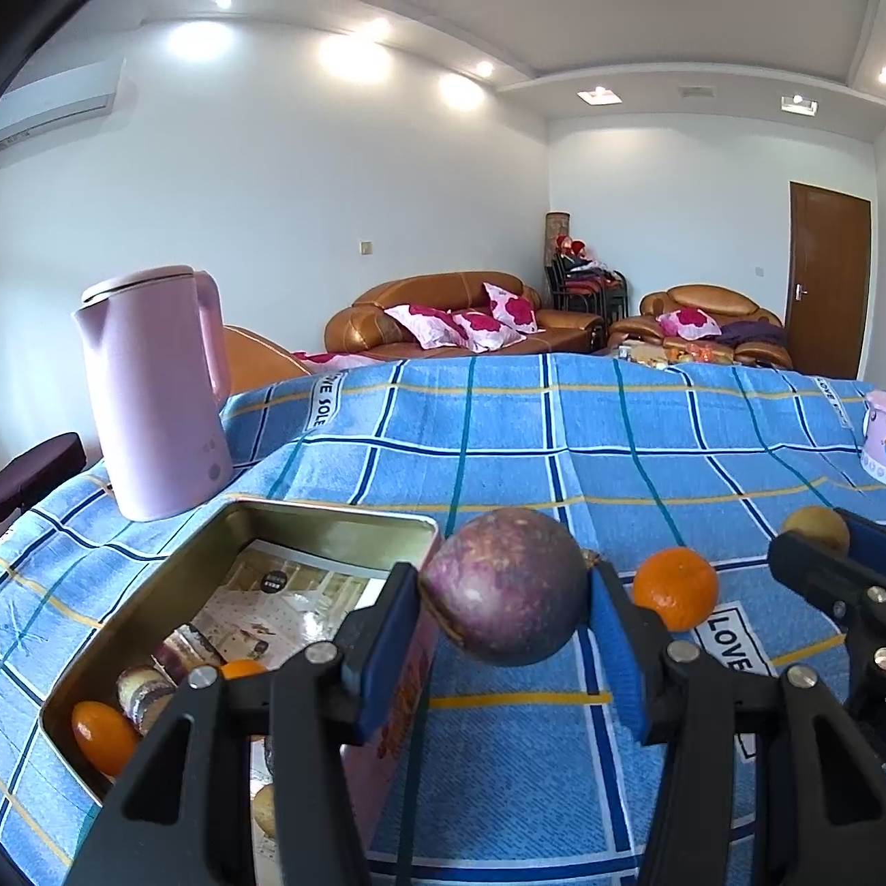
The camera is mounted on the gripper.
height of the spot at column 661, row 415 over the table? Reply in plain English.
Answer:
It's 2.0 centimetres up.
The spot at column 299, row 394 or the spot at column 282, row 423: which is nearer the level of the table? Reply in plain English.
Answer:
It's the spot at column 282, row 423.
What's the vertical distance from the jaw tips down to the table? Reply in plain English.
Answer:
The drop is 7.5 centimetres.
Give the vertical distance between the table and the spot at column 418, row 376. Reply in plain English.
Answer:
It's 4.9 centimetres up.
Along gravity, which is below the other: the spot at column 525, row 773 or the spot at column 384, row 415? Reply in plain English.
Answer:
The spot at column 525, row 773 is lower.
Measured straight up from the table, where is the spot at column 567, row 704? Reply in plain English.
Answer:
Its height is 0.0 centimetres.
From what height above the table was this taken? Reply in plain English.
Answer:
It's 16.8 centimetres up.
